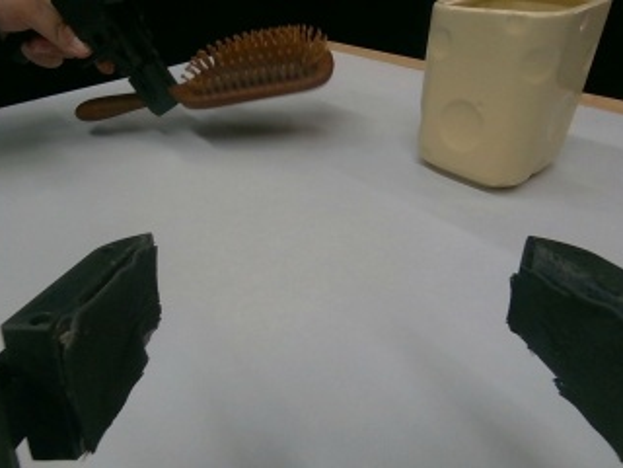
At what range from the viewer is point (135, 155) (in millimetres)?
363

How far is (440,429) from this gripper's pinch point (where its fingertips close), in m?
0.10

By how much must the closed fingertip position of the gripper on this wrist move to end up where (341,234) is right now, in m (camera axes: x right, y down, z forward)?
(0.015, -0.006, 0.148)

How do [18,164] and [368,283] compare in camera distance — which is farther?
[18,164]

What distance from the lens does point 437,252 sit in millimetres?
245

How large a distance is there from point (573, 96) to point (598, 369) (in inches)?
10.20

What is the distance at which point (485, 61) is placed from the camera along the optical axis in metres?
0.25

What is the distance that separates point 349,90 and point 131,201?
27.5 cm

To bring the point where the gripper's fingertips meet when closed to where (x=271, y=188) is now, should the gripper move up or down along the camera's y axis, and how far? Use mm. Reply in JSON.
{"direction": "up", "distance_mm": 40}

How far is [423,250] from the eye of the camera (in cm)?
24.6

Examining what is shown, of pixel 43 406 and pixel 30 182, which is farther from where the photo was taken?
pixel 30 182

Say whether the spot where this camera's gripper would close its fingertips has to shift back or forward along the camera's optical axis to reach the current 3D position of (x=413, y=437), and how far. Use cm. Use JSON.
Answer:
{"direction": "forward", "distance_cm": 4.7}

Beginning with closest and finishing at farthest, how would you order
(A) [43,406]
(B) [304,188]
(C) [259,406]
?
(A) [43,406], (C) [259,406], (B) [304,188]

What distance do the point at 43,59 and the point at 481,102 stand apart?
35.1 centimetres

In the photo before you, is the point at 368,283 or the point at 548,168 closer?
the point at 368,283

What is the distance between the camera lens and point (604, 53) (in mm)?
1482

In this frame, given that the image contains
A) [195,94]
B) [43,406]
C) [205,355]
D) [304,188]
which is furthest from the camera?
[195,94]

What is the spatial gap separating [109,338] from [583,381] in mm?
84

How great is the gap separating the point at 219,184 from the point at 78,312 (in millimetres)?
261

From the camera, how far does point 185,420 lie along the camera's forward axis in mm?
168

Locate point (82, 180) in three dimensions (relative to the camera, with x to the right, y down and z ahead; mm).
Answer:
(-184, -43, 331)

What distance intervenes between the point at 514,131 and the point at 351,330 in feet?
0.53

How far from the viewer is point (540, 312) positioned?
87 millimetres

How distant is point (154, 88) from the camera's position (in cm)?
35.7

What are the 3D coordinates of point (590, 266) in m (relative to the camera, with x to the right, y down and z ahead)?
(0.050, 0.006, 0.078)

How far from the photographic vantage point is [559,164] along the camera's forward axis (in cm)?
31.9

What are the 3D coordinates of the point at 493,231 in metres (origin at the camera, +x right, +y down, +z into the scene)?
(0.109, -0.002, 0.258)
